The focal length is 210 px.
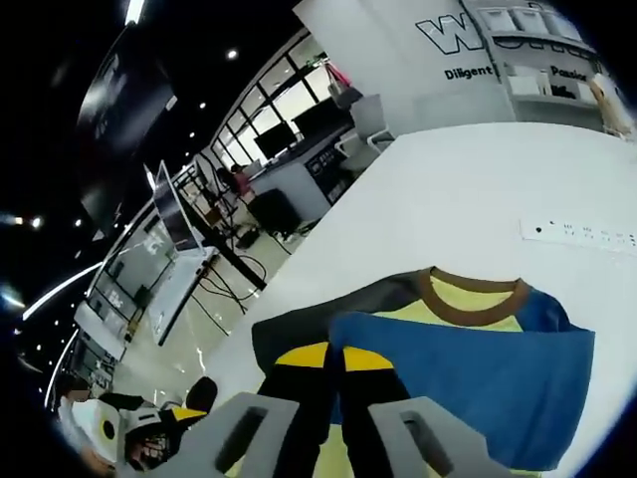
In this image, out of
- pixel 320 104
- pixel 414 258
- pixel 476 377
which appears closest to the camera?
pixel 476 377

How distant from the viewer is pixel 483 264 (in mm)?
221

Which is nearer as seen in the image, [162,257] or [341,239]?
[341,239]

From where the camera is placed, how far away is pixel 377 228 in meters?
0.397

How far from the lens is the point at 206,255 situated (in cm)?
41.3

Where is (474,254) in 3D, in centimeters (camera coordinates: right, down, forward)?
(19.7, 0.7, 24.0)

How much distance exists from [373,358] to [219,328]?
242.4cm

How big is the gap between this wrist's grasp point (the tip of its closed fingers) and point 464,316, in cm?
14.9

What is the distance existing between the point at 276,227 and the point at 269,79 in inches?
118.21

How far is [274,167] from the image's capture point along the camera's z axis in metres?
2.104

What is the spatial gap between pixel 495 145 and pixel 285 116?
405.2 centimetres

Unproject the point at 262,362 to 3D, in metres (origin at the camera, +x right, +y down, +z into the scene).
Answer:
(-0.102, 0.170, 0.269)

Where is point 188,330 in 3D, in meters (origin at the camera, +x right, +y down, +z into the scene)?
(-2.035, 1.160, 2.334)

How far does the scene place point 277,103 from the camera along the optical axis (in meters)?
3.252

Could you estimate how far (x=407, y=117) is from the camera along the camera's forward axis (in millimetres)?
1918

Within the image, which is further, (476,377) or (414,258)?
(414,258)

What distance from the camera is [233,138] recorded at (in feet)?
15.150

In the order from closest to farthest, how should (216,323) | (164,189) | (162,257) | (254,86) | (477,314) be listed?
(477,314) < (164,189) < (216,323) < (254,86) < (162,257)

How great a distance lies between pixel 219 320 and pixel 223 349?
2151 mm

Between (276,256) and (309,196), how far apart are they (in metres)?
0.778

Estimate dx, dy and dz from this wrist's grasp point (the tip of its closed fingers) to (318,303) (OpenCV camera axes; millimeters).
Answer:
(-30, 32, 204)

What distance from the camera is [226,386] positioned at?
0.923 feet

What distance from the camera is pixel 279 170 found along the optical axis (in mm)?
2031

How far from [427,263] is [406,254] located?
4.1 centimetres

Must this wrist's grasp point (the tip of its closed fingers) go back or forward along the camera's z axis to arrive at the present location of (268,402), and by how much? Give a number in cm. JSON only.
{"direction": "back", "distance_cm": 7.3}

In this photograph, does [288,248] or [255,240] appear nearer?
[288,248]

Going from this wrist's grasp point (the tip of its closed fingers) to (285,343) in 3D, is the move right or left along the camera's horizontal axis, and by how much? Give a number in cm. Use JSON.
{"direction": "left", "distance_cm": 7.8}
